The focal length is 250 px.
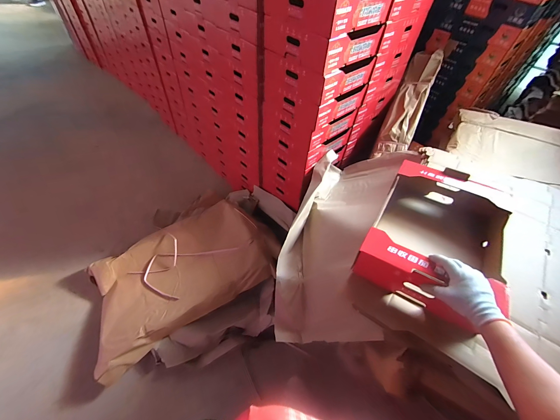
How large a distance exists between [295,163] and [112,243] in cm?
127.1

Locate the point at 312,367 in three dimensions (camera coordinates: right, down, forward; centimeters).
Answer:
(15.8, 77.5, 122.8)

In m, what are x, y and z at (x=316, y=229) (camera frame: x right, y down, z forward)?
(0.147, 0.079, 1.016)

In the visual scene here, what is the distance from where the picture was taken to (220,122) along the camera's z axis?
4.892ft

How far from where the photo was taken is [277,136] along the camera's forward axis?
114.2 cm

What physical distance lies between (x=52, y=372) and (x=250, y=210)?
1151mm

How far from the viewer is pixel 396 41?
3.253ft

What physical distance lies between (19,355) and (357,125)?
6.051 ft

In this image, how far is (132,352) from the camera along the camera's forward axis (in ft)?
3.437

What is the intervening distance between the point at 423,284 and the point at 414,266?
0.135 feet

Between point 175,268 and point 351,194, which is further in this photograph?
point 175,268

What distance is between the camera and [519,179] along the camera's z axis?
0.919m

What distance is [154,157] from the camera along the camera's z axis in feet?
7.209

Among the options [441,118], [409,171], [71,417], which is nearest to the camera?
[409,171]

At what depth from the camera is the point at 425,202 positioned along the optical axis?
2.652 feet

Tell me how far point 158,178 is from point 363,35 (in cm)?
186.1

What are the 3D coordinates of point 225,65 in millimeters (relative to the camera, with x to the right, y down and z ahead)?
(-245, -646, 1128)

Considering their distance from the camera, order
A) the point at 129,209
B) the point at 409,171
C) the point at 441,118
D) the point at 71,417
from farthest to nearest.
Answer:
1. the point at 129,209
2. the point at 441,118
3. the point at 71,417
4. the point at 409,171

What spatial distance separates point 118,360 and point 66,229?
3.927ft

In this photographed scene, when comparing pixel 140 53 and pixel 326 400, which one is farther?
pixel 140 53

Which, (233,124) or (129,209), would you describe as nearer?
(233,124)

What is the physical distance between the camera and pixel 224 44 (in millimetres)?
1067

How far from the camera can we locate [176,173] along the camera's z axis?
2166 mm
